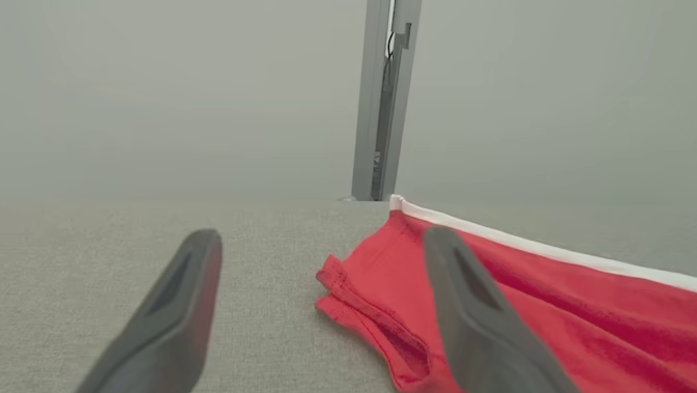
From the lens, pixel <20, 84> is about 0.682 meters away.
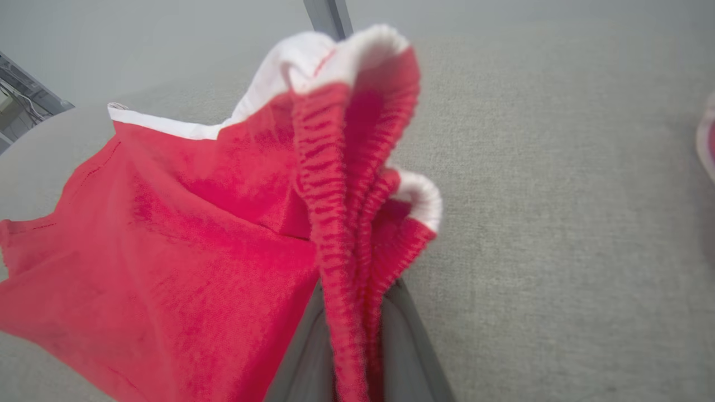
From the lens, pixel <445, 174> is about 0.133 meters away.
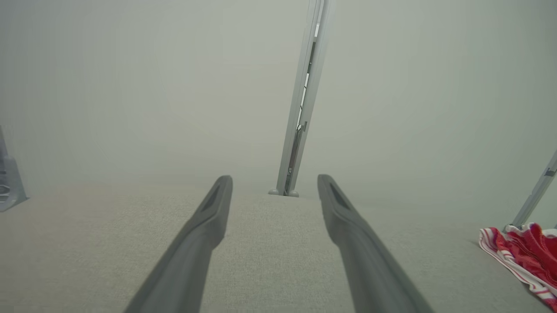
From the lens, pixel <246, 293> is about 0.240 meters away.
